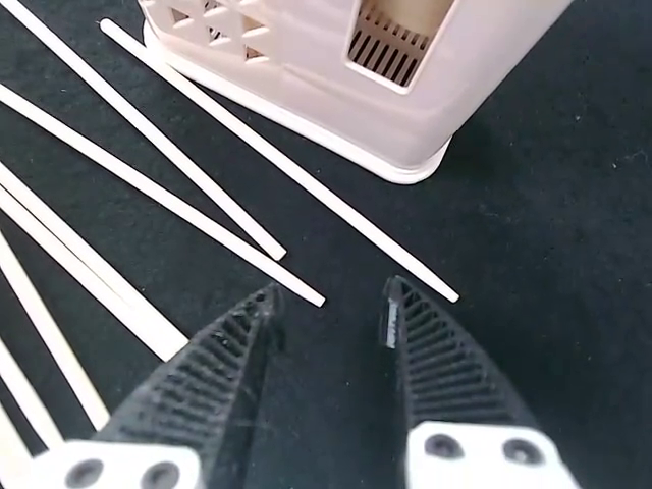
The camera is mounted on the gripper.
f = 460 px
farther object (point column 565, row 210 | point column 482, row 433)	point column 565, row 210
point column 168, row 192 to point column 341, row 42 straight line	92 millimeters
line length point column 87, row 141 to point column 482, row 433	180 millimeters
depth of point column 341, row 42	138 millimeters
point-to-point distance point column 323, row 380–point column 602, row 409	110 millimeters
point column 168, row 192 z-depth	187 millimeters
